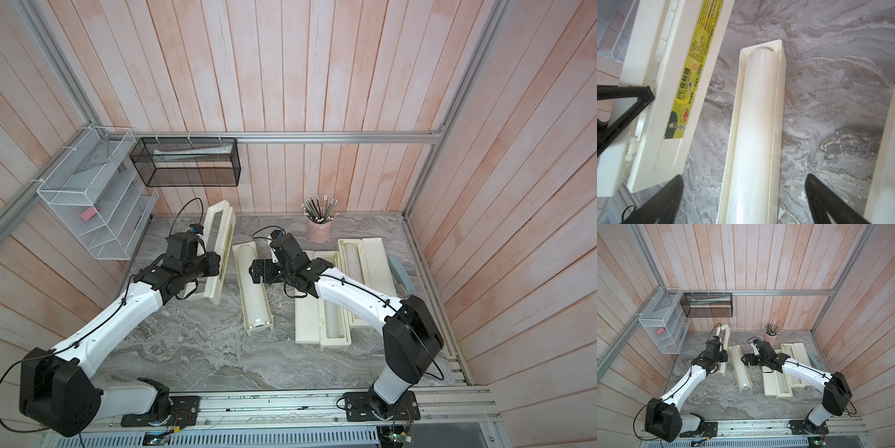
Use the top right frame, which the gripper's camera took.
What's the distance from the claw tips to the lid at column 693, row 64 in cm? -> 14.3
